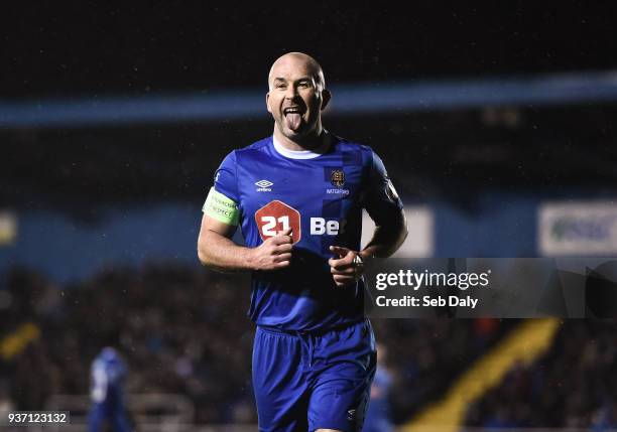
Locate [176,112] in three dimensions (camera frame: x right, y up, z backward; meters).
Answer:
(-2.18, 1.72, -30.03)

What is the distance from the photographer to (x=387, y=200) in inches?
252

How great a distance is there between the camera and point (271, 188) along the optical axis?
239 inches

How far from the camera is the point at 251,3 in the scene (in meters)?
22.5

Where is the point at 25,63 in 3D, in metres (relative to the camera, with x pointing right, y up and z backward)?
(-4.22, 2.27, -26.97)

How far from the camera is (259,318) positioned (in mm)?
6180

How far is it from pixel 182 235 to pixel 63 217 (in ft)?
11.0

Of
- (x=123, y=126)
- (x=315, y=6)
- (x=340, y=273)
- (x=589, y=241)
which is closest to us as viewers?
(x=340, y=273)

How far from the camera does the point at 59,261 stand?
104 feet

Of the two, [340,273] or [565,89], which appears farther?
[565,89]

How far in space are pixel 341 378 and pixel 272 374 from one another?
0.31m

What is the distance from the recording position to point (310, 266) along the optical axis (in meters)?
6.02

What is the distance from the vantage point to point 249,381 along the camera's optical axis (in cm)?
2458

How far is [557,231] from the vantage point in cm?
2680

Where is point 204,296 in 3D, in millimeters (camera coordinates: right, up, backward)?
(-1691, -1307, -29328)

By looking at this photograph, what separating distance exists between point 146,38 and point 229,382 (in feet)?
17.0

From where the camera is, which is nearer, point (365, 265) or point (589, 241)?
point (365, 265)

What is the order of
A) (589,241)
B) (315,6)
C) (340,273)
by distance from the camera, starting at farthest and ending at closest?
1. (589,241)
2. (315,6)
3. (340,273)

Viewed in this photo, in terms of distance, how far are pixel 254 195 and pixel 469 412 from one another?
1857cm

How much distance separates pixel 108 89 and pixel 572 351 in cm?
991

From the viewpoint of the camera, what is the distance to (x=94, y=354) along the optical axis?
91.9ft

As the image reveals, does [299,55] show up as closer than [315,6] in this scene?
Yes

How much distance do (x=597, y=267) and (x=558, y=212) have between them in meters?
16.2
